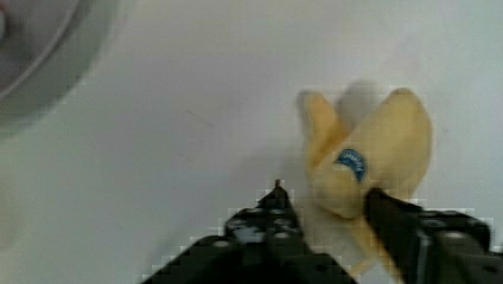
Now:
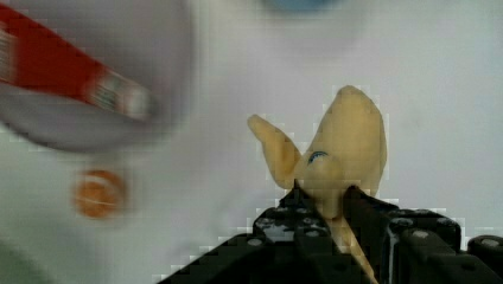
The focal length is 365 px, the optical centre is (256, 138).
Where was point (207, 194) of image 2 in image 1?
out of view
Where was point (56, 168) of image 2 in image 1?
out of view
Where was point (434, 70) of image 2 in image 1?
out of view
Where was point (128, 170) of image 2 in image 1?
out of view
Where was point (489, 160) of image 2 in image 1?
out of view
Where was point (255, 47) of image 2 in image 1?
out of view
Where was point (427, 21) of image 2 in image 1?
out of view
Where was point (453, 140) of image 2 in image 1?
out of view
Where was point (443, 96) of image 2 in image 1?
out of view
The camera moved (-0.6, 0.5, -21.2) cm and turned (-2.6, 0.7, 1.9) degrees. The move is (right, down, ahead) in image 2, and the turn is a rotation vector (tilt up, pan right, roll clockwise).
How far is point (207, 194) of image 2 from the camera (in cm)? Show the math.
Match in image 1: out of view, so can't triangulate
Estimated depth ≈ 37.3 cm
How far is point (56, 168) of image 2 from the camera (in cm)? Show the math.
Match in image 1: out of view, so can't triangulate
Estimated depth ≈ 37.7 cm
